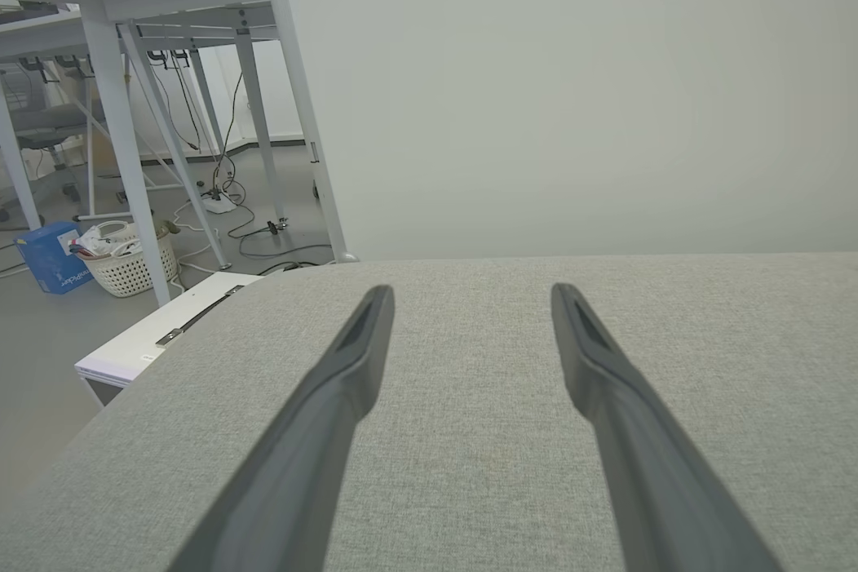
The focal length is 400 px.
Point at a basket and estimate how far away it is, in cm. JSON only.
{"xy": [120, 272], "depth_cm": 121.2}
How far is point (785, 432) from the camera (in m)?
0.230
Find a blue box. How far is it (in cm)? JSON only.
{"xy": [59, 268], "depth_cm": 128.9}
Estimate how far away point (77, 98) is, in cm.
193.7
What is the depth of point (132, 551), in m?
0.210
